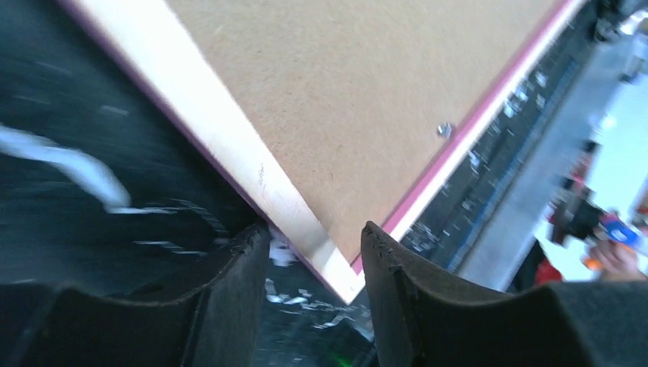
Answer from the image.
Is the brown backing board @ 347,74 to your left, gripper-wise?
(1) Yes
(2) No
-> 2
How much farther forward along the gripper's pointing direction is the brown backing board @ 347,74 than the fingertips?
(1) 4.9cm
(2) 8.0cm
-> 1
